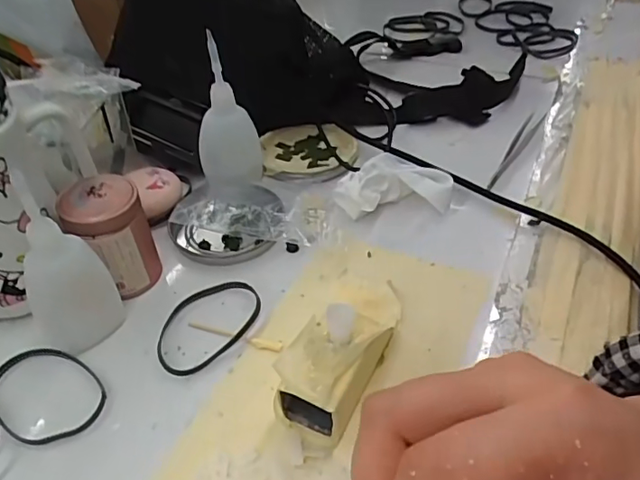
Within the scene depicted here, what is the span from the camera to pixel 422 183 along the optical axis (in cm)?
39.9

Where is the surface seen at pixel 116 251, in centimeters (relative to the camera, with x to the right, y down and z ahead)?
(-11.7, 0.6, 31.7)

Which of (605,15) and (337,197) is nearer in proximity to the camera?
(337,197)

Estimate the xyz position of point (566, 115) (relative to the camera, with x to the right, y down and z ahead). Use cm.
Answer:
(21.6, -11.0, 48.2)

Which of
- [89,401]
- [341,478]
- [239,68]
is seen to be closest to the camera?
[341,478]

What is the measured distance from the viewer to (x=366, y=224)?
15.11 inches

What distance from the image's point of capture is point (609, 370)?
9.12 inches

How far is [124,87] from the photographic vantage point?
39.9 cm

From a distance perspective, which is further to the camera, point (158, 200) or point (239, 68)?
point (239, 68)

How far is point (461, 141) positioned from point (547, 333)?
200 mm

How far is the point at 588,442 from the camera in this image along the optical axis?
0.14 metres

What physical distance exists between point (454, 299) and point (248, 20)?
0.26 meters

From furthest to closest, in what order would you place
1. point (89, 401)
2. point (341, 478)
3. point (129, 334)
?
1. point (129, 334)
2. point (89, 401)
3. point (341, 478)

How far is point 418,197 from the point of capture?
1.290 ft

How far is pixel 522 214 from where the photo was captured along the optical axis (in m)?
0.38

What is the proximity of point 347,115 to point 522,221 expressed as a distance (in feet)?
0.58

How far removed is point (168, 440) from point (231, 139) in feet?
0.72

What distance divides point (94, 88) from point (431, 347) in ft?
0.95

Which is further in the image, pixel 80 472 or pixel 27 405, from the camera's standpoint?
pixel 27 405

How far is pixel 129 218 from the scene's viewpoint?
0.31m

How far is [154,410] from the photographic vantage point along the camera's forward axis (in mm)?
284

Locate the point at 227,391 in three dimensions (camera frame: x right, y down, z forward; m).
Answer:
(-0.049, 0.080, 0.292)

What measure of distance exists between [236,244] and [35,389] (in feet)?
0.48
